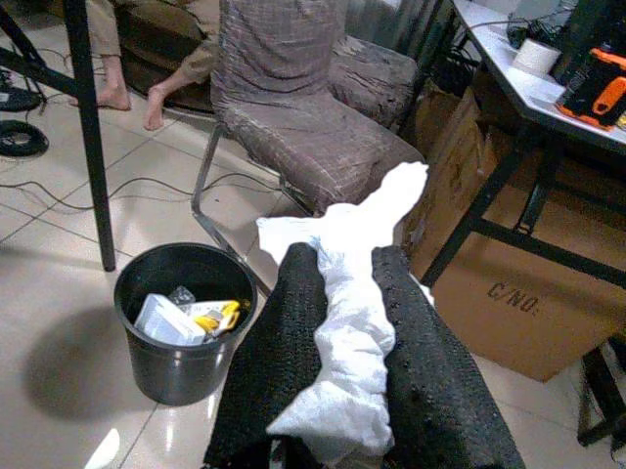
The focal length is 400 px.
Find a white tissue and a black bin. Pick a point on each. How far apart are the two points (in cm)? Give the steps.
White tissue: pixel (355, 415), depth ≈ 5.7 cm
Black bin: pixel (213, 277), depth ≈ 85.0 cm
Difference across the image ≈ 22.9 cm
Depth difference = 85.0 − 5.7 = 79.3 cm
Distance = √(difference across the image² + depth difference²) = √(22.9² + 79.3²) = 82.5 cm
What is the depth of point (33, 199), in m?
1.10
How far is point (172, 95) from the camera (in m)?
1.58
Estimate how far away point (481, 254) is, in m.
0.89
